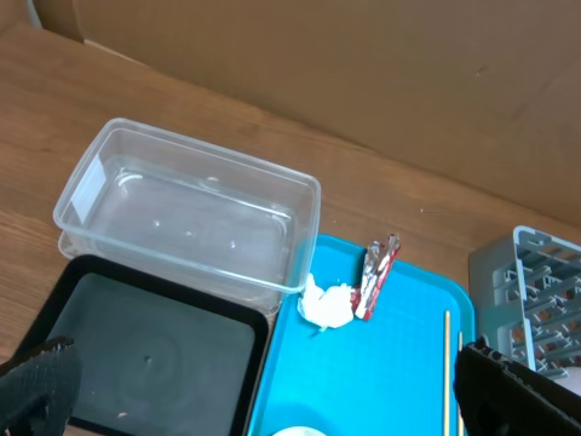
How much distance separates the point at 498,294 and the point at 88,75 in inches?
30.88

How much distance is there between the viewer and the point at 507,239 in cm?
64.4

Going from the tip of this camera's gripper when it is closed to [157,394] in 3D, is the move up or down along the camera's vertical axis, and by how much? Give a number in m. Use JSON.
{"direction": "down", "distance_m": 0.179}

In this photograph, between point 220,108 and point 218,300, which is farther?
point 220,108

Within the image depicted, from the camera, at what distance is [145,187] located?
60.2cm

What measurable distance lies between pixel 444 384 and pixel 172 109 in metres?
0.632

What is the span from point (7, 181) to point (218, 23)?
40.7 centimetres

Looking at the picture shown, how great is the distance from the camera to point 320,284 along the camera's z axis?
23.78 inches

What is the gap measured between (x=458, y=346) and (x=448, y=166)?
1.143ft

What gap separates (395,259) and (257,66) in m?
0.412

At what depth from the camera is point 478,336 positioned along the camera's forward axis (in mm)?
624

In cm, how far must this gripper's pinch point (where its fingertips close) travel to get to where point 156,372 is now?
44.2

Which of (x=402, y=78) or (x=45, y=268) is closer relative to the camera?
(x=45, y=268)

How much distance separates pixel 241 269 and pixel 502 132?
505mm

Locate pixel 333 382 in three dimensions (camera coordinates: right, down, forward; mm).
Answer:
(58, 222, 535)

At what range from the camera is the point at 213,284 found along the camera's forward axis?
48.9 centimetres

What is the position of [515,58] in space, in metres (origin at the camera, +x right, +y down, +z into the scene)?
(0.326, -0.232, 0.587)

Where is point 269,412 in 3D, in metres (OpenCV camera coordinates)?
(-0.027, 0.245, 0.493)

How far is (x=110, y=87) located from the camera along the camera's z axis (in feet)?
2.267

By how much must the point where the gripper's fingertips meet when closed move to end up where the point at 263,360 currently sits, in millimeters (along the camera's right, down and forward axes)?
(-30, 153, 418)

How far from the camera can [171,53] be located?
0.712 metres

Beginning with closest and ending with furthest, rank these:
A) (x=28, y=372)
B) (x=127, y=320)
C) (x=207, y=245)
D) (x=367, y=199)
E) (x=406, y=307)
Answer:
(x=28, y=372), (x=127, y=320), (x=207, y=245), (x=406, y=307), (x=367, y=199)

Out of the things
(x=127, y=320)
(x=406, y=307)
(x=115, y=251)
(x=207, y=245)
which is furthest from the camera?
(x=406, y=307)

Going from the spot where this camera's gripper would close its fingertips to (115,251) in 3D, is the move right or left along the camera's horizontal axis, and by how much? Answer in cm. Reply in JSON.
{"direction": "left", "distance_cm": 20.6}

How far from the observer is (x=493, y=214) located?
2.609 ft

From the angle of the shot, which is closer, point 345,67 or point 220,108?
point 345,67

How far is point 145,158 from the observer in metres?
0.587
